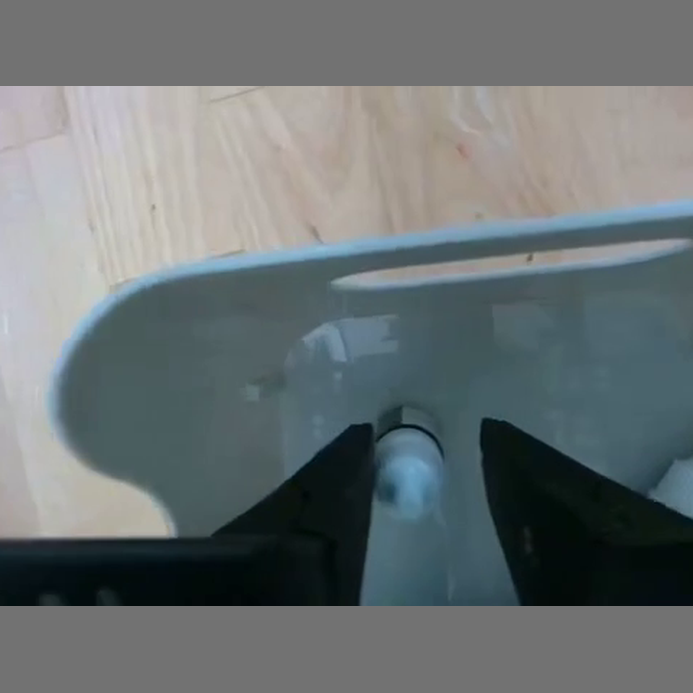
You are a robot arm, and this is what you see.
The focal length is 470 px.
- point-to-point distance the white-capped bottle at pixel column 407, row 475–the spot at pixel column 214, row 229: 0.09m
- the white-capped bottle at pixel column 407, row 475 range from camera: 0.10m
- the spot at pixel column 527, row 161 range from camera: 0.12m
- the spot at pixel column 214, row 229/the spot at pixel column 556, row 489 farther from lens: the spot at pixel column 214, row 229
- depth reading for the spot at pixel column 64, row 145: 0.15m
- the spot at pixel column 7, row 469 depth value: 0.16m
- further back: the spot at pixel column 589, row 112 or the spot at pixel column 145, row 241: the spot at pixel column 145, row 241
